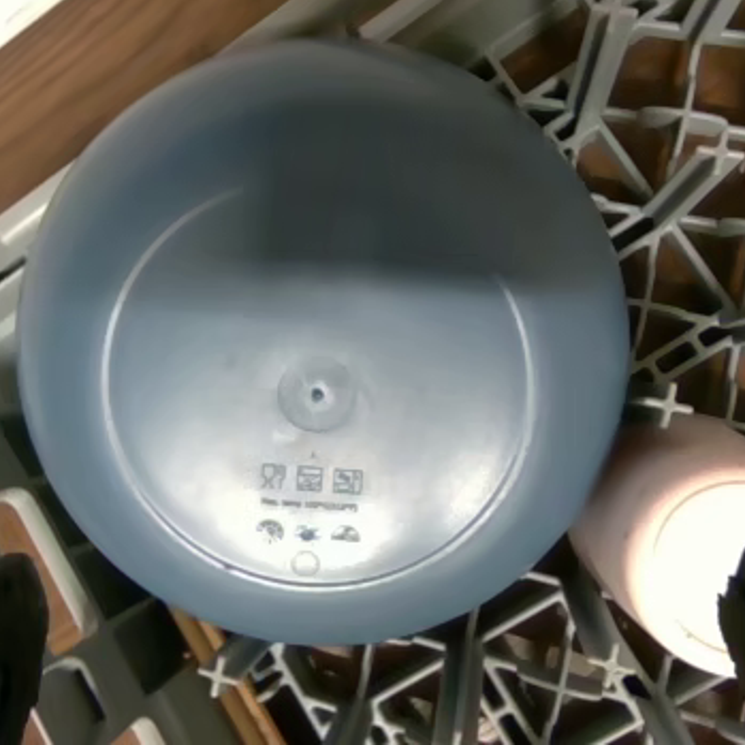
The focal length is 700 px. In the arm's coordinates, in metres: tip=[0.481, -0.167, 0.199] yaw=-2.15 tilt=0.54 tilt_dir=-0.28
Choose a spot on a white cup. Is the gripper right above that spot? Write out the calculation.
White cup: pixel (701, 498)
Spot straight below the gripper: (439, 510)
Error right in the picture: about 0.068 m
Error up in the picture: about 0.005 m
Picture right, in the arm's axes = (cos(yaw), sin(yaw)) = (cos(-2.15), sin(-2.15)) = (-0.547, -0.837)
Picture up, in the arm's axes = (-sin(yaw), cos(yaw)) = (0.837, -0.547)
Move = error right * picture right + error up * picture up = 0.068 * (-0.547, -0.837) + 0.005 * (0.837, -0.547) = (-0.033, -0.060) m
Goal = tip + move = (0.481, -0.167) + (-0.033, -0.060) = (0.448, -0.227) m
Length of the move = sqrt((-0.033)^2 + (-0.060)^2) = 0.068 m
Lined up (within 0.02 m)? 0.068 >= 0.02, so no
